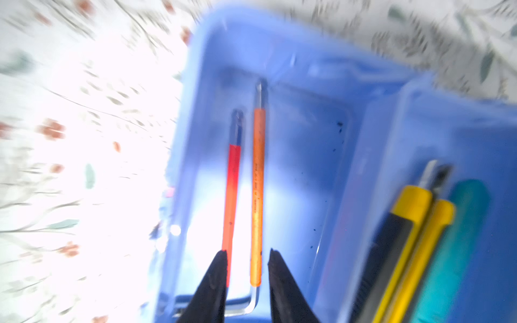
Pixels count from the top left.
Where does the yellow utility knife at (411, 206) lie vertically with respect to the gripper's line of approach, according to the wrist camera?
up by 0.7 inches
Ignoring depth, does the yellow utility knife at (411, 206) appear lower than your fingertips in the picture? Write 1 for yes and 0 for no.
0
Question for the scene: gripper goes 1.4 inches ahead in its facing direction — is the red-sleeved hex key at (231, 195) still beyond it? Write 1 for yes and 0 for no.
1
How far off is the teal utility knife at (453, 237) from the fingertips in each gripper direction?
right by 4.8 inches, up by 0.0 inches, forward by 0.5 inches
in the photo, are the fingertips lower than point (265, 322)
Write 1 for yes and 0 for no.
0
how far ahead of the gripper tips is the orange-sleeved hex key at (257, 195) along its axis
3.0 inches
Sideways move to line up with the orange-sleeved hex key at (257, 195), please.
right by 0.4 inches
